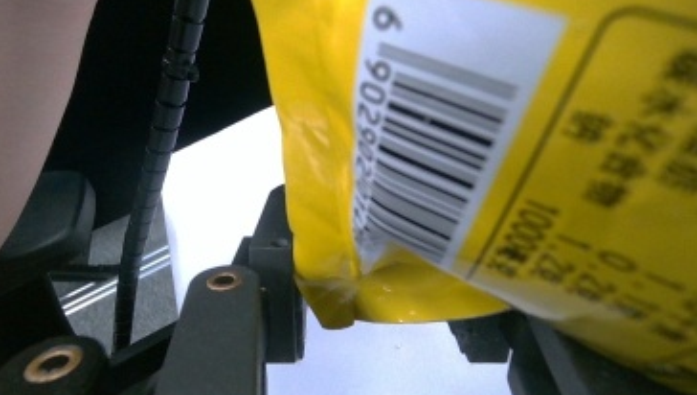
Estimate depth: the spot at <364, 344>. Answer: 216 mm
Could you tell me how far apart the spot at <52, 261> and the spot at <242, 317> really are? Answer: 233 mm
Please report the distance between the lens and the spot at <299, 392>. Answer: 208 mm
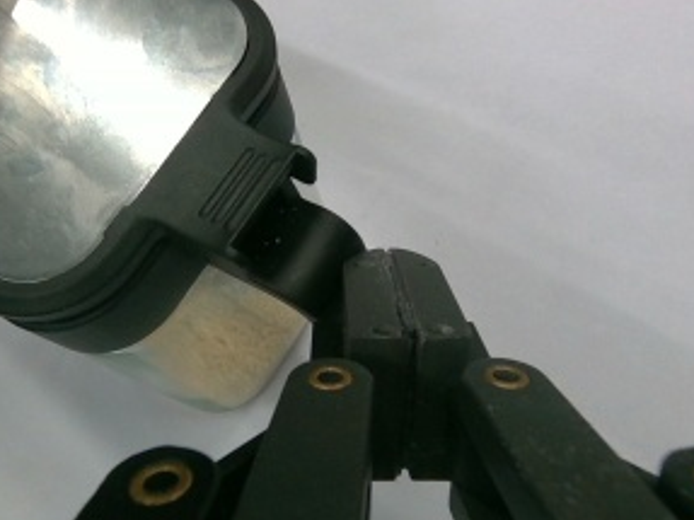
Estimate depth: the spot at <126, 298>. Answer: 95 mm
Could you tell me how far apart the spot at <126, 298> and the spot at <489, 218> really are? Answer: 119 mm
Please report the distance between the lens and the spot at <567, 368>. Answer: 147 mm
